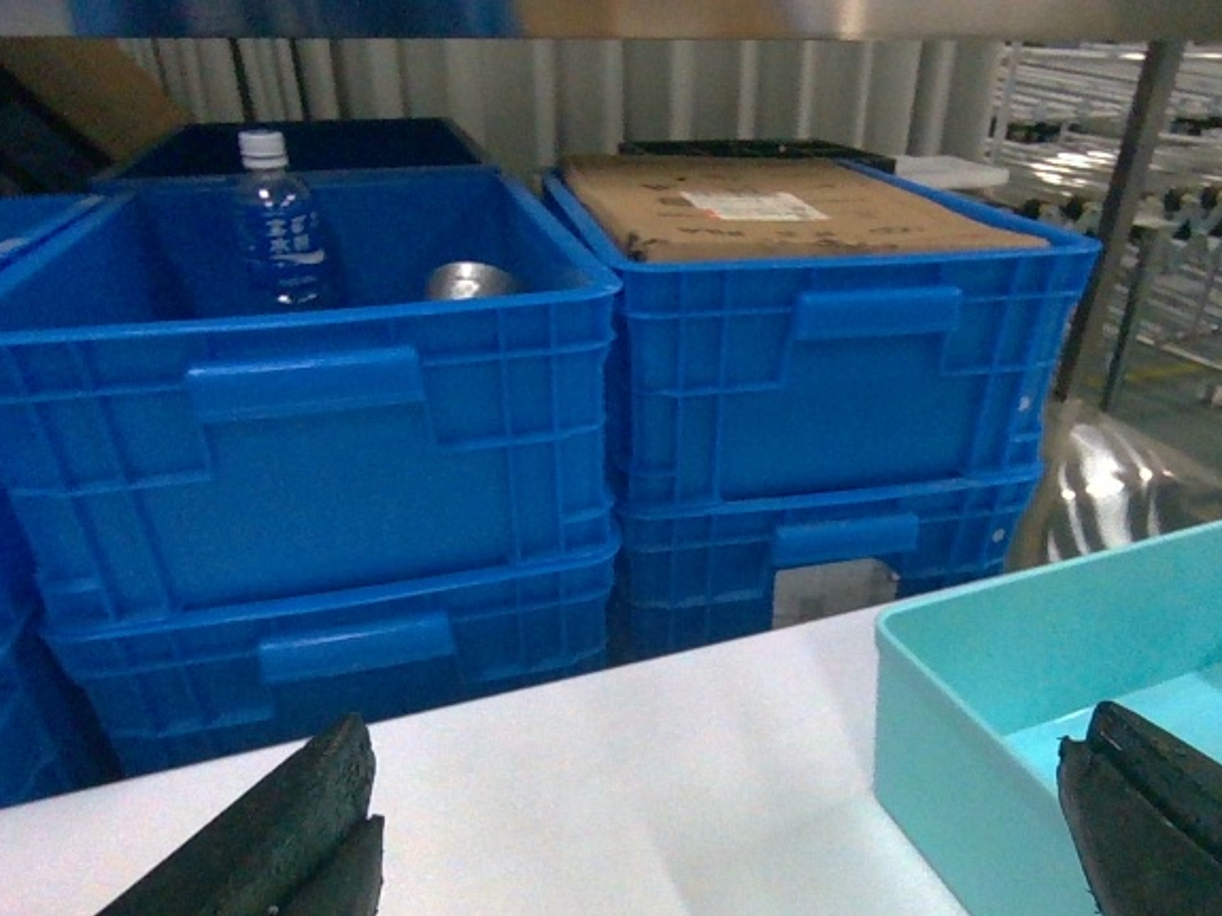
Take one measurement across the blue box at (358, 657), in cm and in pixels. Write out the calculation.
Real size ~ 28.9 cm
Endpoints: (92, 702), (604, 616)
Apparent size = sqrt((604 - 92)**2 + (702 - 616)**2) = 519 px
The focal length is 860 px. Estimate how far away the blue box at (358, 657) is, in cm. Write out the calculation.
Depth = focal length * real size / apparent size = 860 * 28.9 / 519 = 47.9 cm
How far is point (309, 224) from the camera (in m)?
0.677
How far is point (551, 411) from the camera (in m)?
0.461
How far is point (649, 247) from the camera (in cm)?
50.2
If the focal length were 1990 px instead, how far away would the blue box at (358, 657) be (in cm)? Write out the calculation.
Depth = focal length * real size / apparent size = 1990 * 28.9 / 519 = 110.8 cm
